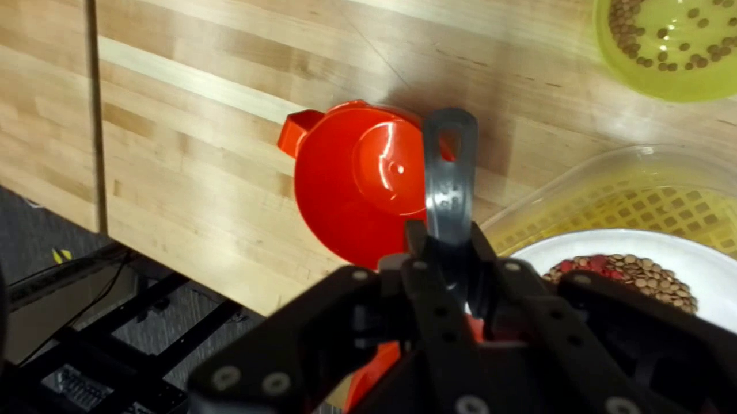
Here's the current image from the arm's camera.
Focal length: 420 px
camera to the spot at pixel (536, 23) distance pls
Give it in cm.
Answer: about 32.1 cm
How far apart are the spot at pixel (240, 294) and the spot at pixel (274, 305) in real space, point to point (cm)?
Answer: about 5.0 cm
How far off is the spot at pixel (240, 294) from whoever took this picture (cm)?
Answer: about 53.7 cm
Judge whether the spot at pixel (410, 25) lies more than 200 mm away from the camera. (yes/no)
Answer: yes
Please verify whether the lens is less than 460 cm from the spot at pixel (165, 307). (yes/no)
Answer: yes
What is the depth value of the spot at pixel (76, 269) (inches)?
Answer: about 65.3 in
